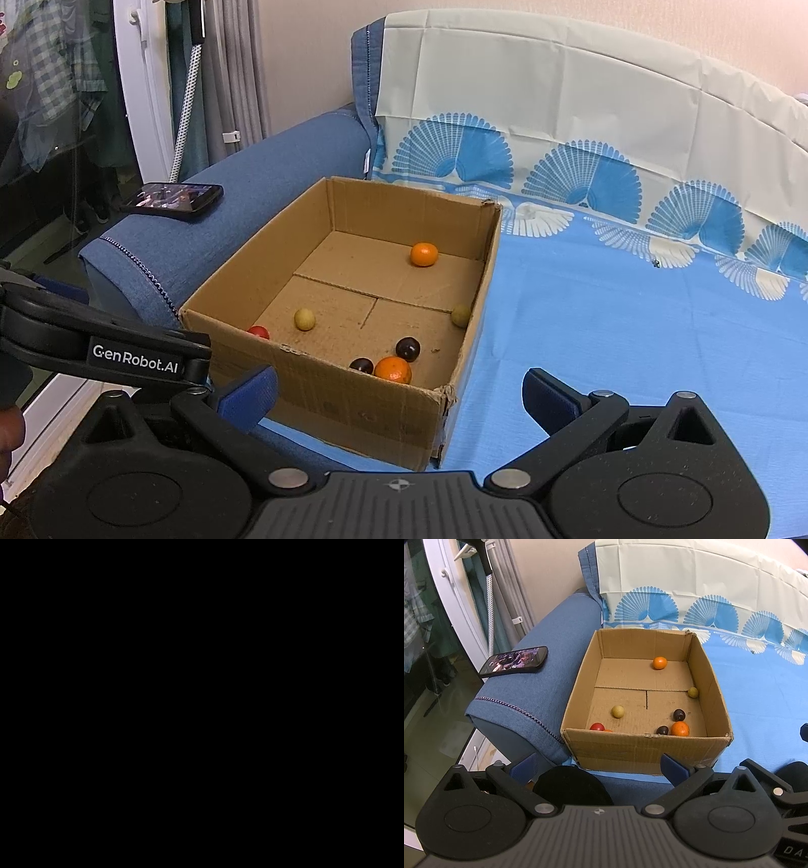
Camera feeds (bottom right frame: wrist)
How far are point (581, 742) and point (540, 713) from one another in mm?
90

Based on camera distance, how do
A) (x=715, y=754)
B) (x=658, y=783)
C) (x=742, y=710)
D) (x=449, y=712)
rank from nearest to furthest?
1. (x=715, y=754)
2. (x=658, y=783)
3. (x=742, y=710)
4. (x=449, y=712)

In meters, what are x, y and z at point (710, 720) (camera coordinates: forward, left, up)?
(0.343, -0.226, -0.024)

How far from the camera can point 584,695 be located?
0.412 metres

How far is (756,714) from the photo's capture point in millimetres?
386

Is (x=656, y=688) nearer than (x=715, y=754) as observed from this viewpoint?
No

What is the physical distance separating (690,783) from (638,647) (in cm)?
49.5

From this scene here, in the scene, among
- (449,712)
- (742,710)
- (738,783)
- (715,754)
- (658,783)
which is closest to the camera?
(738,783)

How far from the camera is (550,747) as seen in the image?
13.21 inches

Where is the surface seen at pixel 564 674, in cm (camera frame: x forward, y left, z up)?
(40.0, 7.9, 7.5)

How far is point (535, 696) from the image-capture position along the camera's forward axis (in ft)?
1.082

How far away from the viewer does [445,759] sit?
79.3 centimetres

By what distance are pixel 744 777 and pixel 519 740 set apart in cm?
31.4

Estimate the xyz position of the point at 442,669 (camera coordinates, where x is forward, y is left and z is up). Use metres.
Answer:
(1.230, 1.442, 0.358)

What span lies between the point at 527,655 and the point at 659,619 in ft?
1.900

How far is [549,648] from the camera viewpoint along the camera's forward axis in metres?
0.412

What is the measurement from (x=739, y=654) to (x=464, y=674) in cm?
152.8

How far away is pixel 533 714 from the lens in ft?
1.025

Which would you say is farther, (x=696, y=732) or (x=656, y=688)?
(x=656, y=688)

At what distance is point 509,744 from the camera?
328 mm

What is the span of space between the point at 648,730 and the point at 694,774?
306 mm

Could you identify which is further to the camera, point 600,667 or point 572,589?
point 572,589

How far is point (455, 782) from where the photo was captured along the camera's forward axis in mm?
70
